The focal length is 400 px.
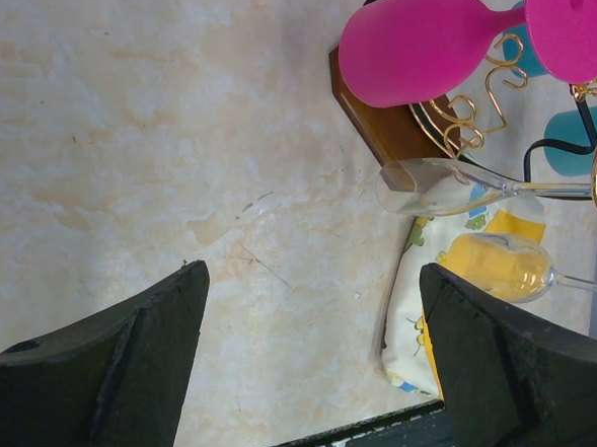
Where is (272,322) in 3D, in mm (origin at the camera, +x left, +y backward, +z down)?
(28, -428, 107)

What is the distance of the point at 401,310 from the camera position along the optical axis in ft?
1.585

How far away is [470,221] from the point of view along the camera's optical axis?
0.497 metres

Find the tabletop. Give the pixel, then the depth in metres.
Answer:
[135,161], 0.349 metres

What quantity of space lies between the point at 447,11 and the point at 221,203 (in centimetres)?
25.2

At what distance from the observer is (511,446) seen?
80 mm

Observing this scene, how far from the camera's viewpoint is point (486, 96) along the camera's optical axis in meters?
0.560

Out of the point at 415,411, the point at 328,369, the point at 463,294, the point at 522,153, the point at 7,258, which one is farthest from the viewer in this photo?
the point at 522,153

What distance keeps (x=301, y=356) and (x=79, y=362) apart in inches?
15.77

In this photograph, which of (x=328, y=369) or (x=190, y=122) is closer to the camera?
(x=190, y=122)

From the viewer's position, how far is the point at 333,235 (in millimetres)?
455

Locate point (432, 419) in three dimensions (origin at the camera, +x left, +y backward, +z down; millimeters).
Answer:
(-192, -559, 281)

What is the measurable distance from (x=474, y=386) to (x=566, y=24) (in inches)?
6.56

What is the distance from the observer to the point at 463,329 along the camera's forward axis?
0.105m

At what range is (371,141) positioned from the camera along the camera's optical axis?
45.9cm

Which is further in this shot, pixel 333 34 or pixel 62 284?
pixel 333 34

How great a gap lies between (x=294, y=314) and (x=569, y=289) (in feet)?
1.902

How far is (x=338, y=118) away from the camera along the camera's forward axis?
443 millimetres
